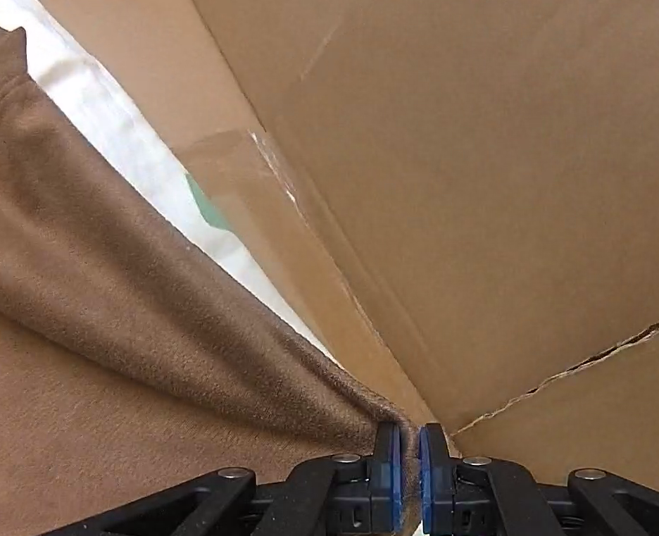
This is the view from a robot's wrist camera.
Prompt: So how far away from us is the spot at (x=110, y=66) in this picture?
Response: 30.6 cm

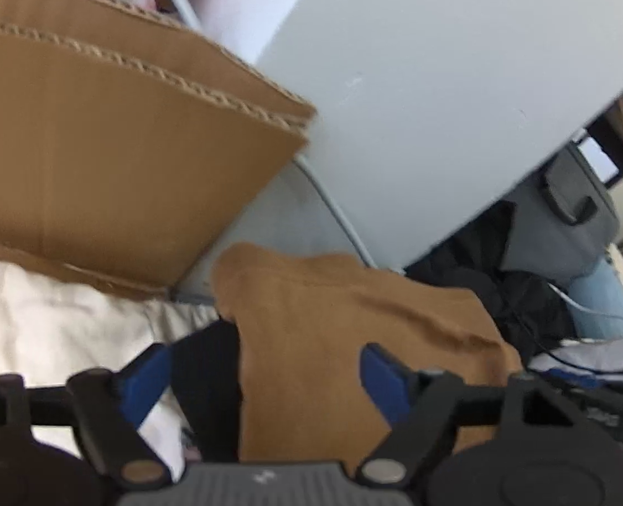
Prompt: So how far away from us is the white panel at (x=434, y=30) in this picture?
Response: 17.6 cm

